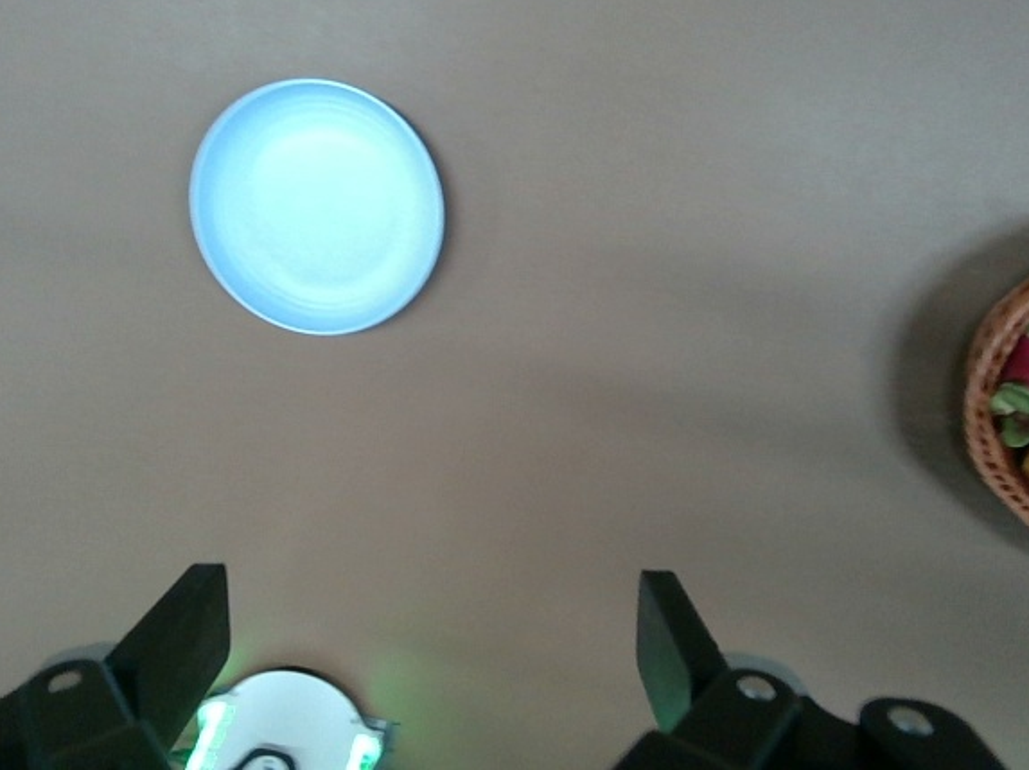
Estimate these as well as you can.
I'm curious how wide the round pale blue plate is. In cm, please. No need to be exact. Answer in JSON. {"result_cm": 20}
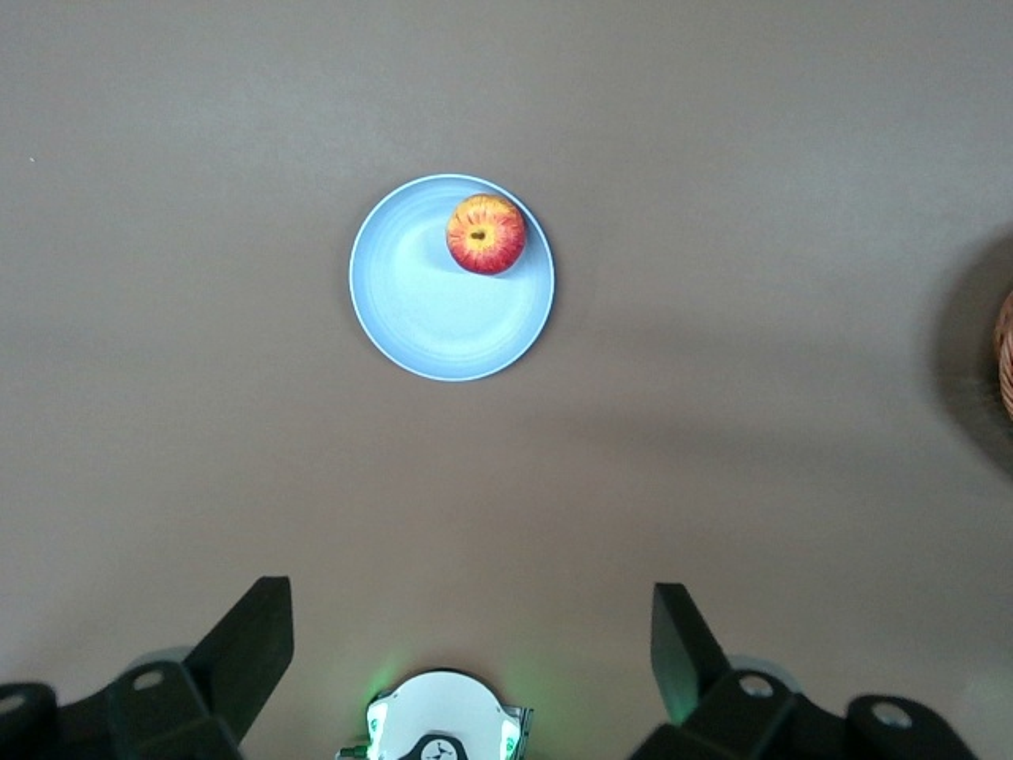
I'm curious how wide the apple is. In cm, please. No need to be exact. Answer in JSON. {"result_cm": 7}
